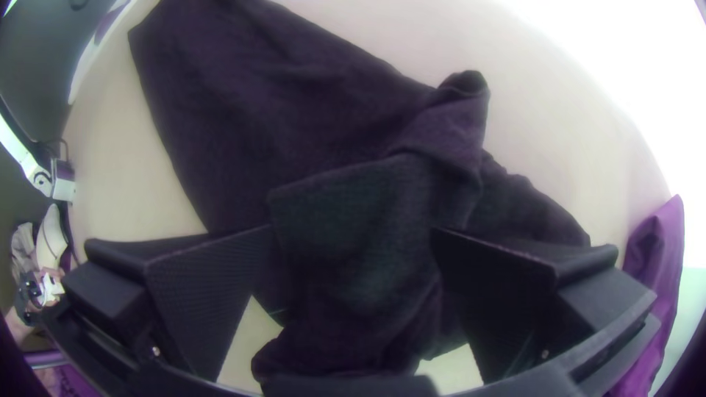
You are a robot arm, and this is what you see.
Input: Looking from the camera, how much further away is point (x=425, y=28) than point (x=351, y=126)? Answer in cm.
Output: 3.0 cm.
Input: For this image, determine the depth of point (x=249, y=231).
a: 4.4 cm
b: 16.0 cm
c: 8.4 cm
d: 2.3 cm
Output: c: 8.4 cm
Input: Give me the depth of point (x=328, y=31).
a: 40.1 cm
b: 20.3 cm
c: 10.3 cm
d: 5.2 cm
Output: b: 20.3 cm
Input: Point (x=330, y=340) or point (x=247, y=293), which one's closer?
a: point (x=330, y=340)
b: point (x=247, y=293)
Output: b: point (x=247, y=293)
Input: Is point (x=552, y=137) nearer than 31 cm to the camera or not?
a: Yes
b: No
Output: a: Yes
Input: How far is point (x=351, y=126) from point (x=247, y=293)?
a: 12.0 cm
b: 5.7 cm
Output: a: 12.0 cm
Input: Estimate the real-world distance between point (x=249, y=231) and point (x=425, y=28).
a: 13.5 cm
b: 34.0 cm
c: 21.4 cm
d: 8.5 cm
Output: c: 21.4 cm
